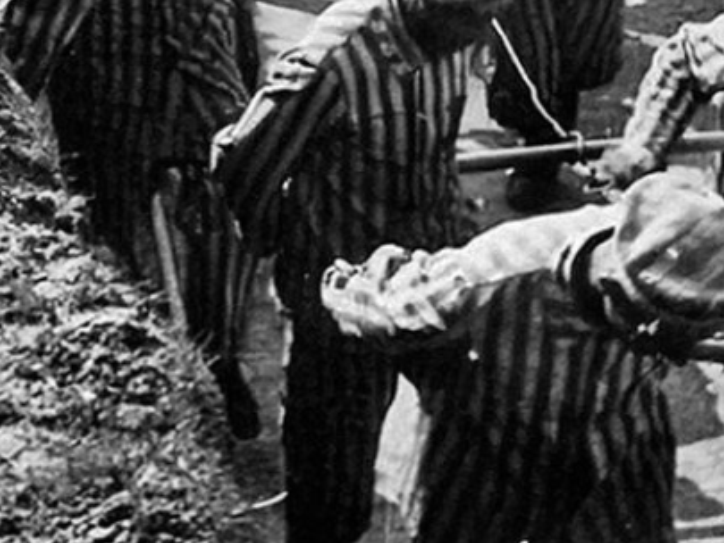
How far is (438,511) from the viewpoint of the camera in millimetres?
6329

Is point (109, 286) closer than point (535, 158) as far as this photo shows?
Yes

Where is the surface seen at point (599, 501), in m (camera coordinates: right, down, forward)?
(0.49, 0.47, 6.19)

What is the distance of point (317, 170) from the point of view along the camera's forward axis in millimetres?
7091

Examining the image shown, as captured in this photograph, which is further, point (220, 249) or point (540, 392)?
point (220, 249)

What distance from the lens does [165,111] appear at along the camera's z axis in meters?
8.13

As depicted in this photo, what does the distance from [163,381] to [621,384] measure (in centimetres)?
112

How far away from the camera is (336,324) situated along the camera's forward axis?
685 centimetres

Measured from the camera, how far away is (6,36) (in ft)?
25.9

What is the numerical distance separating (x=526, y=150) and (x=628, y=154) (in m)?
1.07

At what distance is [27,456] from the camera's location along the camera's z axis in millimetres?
6290

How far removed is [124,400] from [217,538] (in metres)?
0.59

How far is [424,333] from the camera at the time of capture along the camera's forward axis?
6.07 metres

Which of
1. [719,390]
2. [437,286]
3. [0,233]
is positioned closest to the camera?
[437,286]

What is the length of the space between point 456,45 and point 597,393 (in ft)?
3.85

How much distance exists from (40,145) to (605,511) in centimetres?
236

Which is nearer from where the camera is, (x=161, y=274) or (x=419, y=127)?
(x=419, y=127)

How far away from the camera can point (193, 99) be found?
812 centimetres

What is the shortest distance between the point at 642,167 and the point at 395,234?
672mm

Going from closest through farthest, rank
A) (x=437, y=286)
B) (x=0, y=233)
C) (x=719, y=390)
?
(x=437, y=286)
(x=0, y=233)
(x=719, y=390)

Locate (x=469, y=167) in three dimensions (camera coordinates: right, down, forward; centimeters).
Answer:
(29, -28, 817)

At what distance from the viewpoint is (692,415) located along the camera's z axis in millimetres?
8752

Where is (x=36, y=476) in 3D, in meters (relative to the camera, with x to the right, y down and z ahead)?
(-0.67, 0.42, 6.21)
